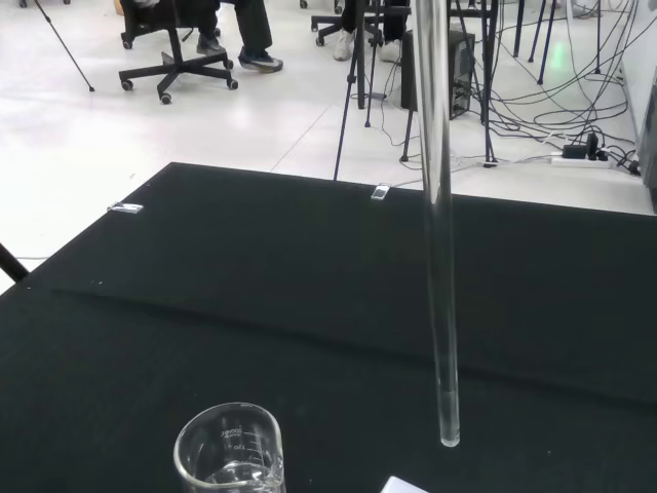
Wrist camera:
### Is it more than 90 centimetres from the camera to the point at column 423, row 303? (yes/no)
No

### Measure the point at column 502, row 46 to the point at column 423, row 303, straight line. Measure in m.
3.443

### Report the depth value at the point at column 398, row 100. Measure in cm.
307.4

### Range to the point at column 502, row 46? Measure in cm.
373.5

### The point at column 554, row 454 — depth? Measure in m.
0.496

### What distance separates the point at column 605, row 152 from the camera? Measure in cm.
252.5

